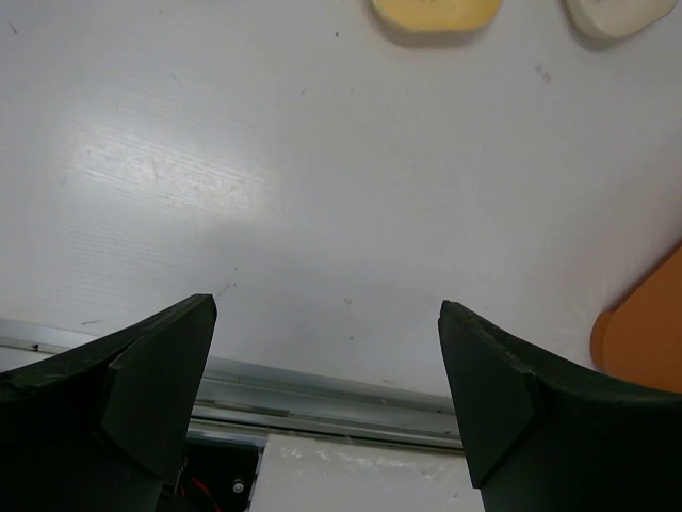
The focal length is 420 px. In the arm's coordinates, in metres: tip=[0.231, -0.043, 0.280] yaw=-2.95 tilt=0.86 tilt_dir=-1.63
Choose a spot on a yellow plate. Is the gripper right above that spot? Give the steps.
Yellow plate: at (410, 15)
Spot straight below the gripper: (260, 260)
Offset right in the picture: about 0.146 m
Offset up in the picture: about 0.243 m
Picture right, in the arm's axes = (cos(yaw), sin(yaw)) = (cos(-2.95), sin(-2.95)) = (-0.982, -0.190)
Picture up, in the arm's axes = (-sin(yaw), cos(yaw)) = (0.190, -0.982)
Move = offset right * picture right + offset up * picture up = 0.146 * (-0.982, -0.190) + 0.243 * (0.190, -0.982) = (-0.097, -0.266) m
New position = tip + move = (0.231, -0.043) + (-0.097, -0.266) = (0.134, -0.309) m
Distance to move = sqrt((-0.097)^2 + (-0.266)^2) = 0.283 m
Lined up (within 0.02 m)? 0.283 >= 0.02, so no
